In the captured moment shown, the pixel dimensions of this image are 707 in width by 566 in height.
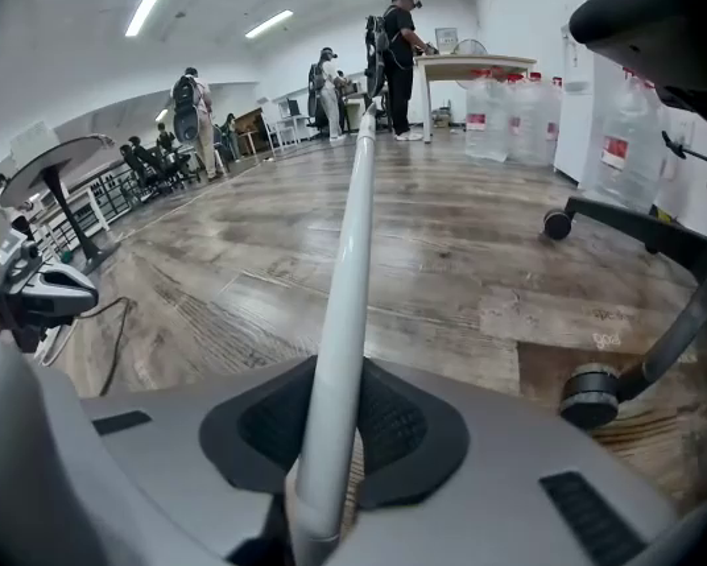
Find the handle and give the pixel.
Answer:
(359, 222)

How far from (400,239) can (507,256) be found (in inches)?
8.26

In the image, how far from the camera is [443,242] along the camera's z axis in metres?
0.381

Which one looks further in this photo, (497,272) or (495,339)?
(497,272)

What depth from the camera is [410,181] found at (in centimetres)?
69.4

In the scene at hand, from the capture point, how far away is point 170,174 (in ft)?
7.446

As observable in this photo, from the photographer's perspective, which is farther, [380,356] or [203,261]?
[203,261]

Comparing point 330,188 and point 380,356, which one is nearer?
point 380,356

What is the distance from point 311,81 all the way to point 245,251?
357.9 cm

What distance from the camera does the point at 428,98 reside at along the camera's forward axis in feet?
4.182

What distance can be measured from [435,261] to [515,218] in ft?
0.989

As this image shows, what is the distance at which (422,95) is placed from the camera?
4.136ft

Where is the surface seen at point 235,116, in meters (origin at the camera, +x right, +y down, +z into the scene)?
(-3.672, -5.217, 4.451)

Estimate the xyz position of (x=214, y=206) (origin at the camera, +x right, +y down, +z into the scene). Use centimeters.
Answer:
(-74.9, -40.5, 88.7)

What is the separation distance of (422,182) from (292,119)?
5.831m

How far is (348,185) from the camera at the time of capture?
747mm

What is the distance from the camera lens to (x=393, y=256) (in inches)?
14.39

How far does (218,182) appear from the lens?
1.658 meters
